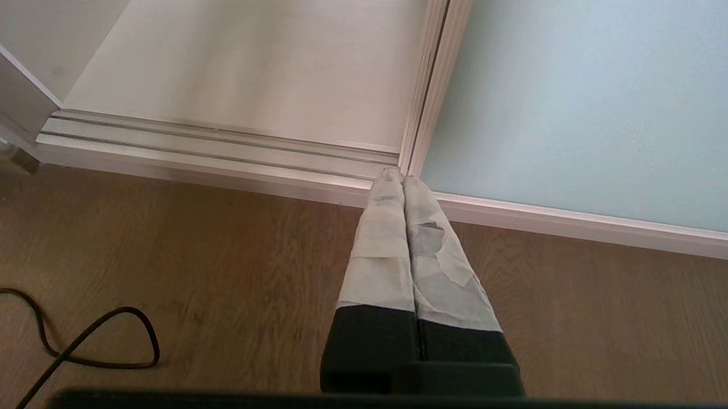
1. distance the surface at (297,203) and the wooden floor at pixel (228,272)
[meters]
0.183 meters
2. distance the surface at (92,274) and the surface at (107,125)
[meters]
0.286 meters
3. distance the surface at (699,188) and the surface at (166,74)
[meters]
0.997 meters
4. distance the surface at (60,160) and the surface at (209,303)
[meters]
0.437 meters
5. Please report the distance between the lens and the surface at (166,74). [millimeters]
762 millimeters
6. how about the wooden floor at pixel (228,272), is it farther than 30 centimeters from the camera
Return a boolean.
true
